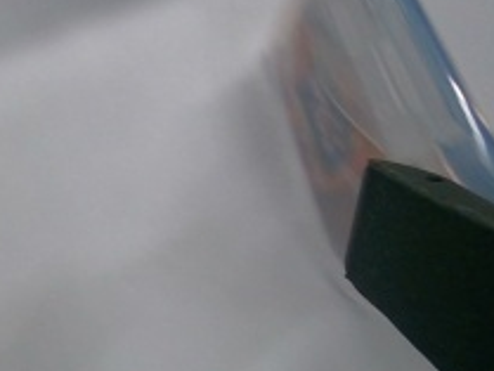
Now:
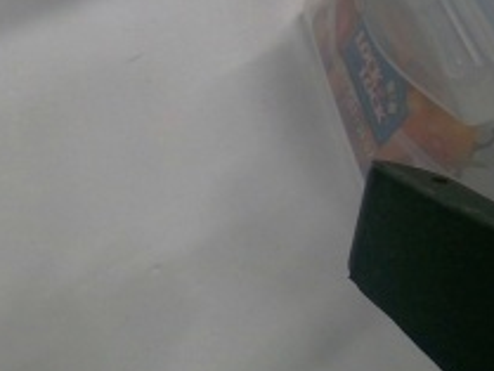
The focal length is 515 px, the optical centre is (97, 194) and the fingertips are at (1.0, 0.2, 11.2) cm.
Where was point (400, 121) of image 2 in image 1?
[344, 155]
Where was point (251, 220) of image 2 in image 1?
[221, 240]
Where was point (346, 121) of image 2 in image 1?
[301, 152]
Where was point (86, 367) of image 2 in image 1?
out of view
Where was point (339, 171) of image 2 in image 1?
[296, 198]
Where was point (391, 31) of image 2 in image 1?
[336, 75]
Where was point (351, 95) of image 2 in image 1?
[306, 129]
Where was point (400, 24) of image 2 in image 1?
[343, 72]
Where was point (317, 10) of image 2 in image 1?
[279, 50]
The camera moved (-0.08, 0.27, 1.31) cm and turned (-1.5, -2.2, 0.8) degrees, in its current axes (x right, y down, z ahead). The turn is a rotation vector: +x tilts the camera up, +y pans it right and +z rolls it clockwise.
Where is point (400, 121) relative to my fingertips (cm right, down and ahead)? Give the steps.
In image 1: (344, 155)
Lens distortion: small
With the camera's turn undone = (344, 155) rotated by (1.5, 2.2, -0.8) degrees = (369, 137)
Parallax in x = 369 − 400 = -31 px
Pixels from centre = 369 − 97 = 272 px
Depth = (focal length × move right − pixels from centre × move ahead) ÷ parallax = (515 × (-0.08) − 272 × 1.31) ÷ (-31) = (-41.2 − 356.32) ÷ (-31) = -397.52 ÷ (-31) = 12.8 cm
Right of the camera = (x − centre x) × depth ÷ focal length = (400 − 97) × 12.8 ÷ 515 = 7.5 cm
Down from the camera = (y − centre y) × depth ÷ focal length = (121 − 194) × 12.8 ÷ 515 = -1.8 cm
Offset = (right, down, depth) − fingertips = (7.5, -1.8, 12.8) − (1.0, 0.2, 11.2) = (6.5, -2.0, 1.6) cm
Between the fingers? no
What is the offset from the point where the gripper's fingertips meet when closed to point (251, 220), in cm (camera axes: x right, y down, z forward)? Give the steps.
In image 1: (221, 240)
Lens distortion: small
With the camera's turn undone = (221, 240) rotated by (1.5, 2.2, -0.8) degrees = (242, 225)
Parallax in x = 242 − 251 = -9 px, too small to triangulate
Depth by eye ≈ 14.2 cm
Right of the camera = (x − centre x) × depth ÷ focal length = (251 − 97) × 14.2 ÷ 515 = 4.2 cm
Down from the camera = (y − centre y) × depth ÷ focal length = (220 − 194) × 14.2 ÷ 515 = 0.7 cm
Offset = (right, down, depth) − fingertips = (4.2, 0.7, 14.2) − (1.0, 0.2, 11.2) = (3.2, 0.5, 3.0) cm
Between the fingers? no
